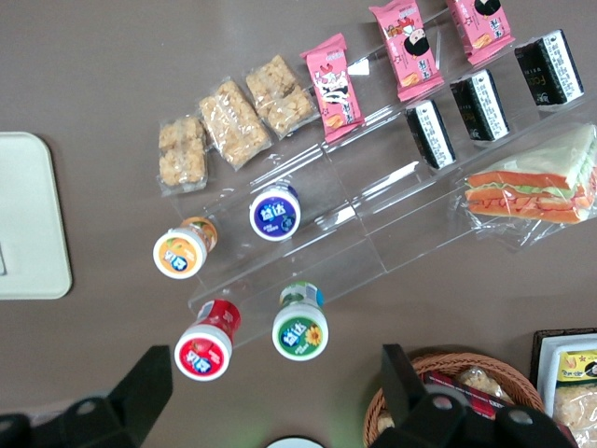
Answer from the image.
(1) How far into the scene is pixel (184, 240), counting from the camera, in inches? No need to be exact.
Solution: 15 in
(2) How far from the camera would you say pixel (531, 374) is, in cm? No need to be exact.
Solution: 61 cm
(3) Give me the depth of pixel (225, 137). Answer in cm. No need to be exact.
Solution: 49 cm
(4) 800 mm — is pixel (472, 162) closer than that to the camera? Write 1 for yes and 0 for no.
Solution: 1
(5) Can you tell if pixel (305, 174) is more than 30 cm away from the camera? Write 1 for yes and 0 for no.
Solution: 1
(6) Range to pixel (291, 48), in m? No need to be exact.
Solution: 0.50 m
